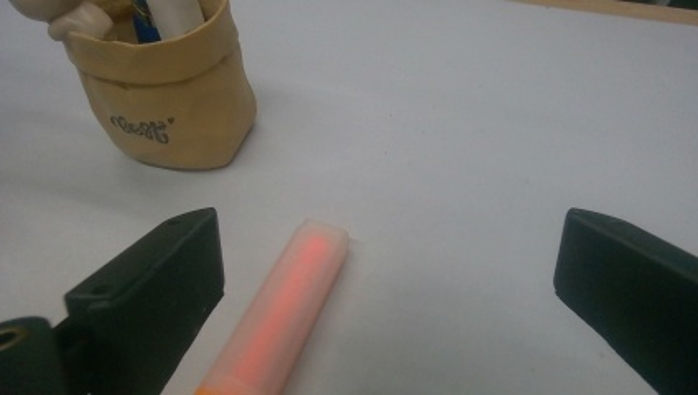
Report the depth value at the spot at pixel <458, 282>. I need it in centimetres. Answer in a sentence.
Relative to the camera, the spot at pixel <458, 282> sits at a depth of 16.4cm.

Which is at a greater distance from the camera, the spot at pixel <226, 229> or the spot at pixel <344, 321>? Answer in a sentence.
Comparing how far the spot at pixel <226, 229> and the spot at pixel <344, 321> are from the camera, the farther is the spot at pixel <226, 229>.

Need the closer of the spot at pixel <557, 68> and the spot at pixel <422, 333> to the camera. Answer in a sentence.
Looking at the spot at pixel <557, 68> and the spot at pixel <422, 333>, what sits nearer the lens is the spot at pixel <422, 333>.

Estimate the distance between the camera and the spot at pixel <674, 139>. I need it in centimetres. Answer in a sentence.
The spot at pixel <674, 139> sits 22.5cm from the camera.

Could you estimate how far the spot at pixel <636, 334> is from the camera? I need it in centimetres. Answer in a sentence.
The camera is separated from the spot at pixel <636, 334> by 7.1cm.

